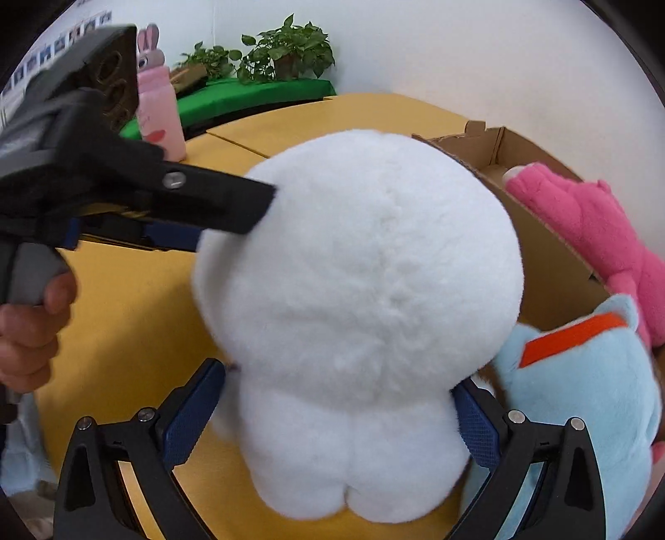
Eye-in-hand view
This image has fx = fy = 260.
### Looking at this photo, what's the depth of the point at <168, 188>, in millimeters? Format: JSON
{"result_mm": 45}

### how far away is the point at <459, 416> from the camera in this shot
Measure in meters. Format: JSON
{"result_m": 0.081}

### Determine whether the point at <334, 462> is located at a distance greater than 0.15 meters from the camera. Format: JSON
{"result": false}

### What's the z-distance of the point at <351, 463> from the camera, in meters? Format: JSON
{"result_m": 0.079}

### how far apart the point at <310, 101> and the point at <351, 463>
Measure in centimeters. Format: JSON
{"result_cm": 132.1}

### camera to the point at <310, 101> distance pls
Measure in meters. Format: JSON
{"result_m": 0.992}

